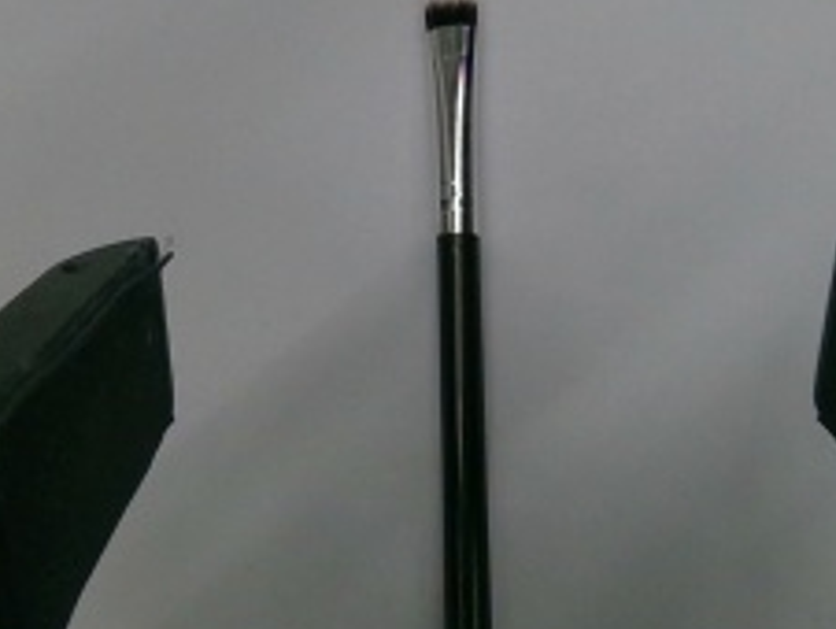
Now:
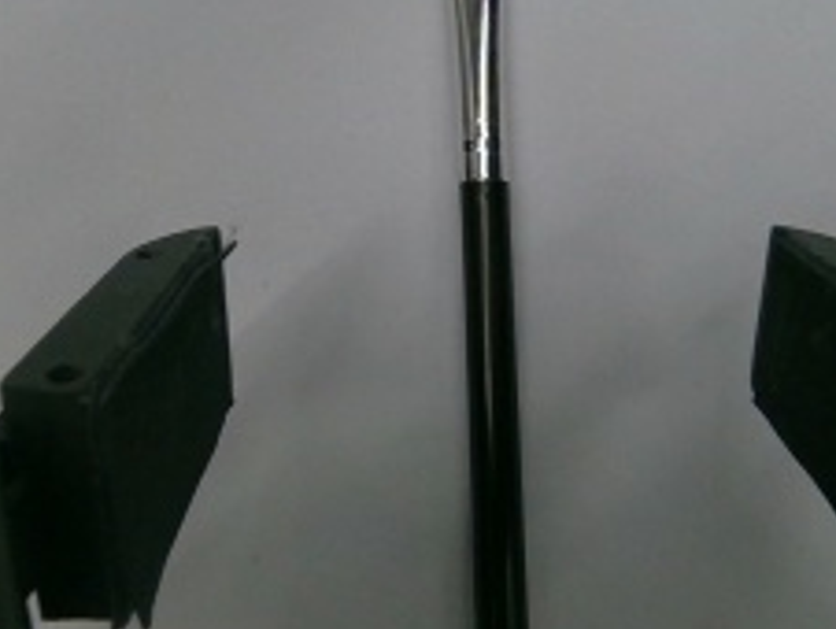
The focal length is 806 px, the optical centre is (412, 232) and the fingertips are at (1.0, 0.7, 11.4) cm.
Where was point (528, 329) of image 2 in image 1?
[496, 366]
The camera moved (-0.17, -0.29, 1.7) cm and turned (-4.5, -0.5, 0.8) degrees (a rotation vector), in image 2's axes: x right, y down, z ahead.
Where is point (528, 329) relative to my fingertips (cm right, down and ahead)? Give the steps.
In image 1: (496, 366)
Lens distortion: small
Without the rotation = (496, 366) rotated by (4.5, 0.5, -0.8) degrees = (504, 301)
Disparity in y = 301 − 329 = -28 px
Pixels from centre = 301 − 232 = 69 px
Depth = (focal length × move down − pixels from centre × move ahead) / disparity = (806 × (-0.29) − 69 × 1.7) / (-28) = (-233.74 − 117.3) / (-28) = -351.04 / (-28) = 12.5 cm
Right of the camera = (x − centre x) × depth / focal length = (528 − 412) × 12.5 / 806 = 1.8 cm
Down from the camera = (y − centre y) × depth / focal length = (329 − 232) × 12.5 / 806 = 1.5 cm
Offset = (right, down, depth) − fingertips = (1.8, 1.5, 12.5) − (1.0, 0.7, 11.4) = (0.8, 0.8, 1.1) cm
If I closed now, would that point be between the fingertips? maybe
